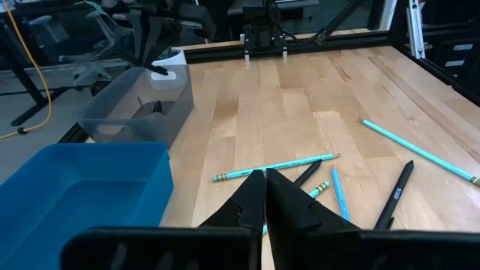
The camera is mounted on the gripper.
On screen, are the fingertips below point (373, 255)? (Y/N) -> N.
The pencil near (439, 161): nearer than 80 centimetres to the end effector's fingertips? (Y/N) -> Y.
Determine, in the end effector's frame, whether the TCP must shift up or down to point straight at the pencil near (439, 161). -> down
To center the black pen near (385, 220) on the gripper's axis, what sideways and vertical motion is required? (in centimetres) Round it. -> 15 to the right; 12 down
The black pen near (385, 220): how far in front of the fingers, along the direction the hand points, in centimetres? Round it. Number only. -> 12
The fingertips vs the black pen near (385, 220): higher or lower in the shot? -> Higher.
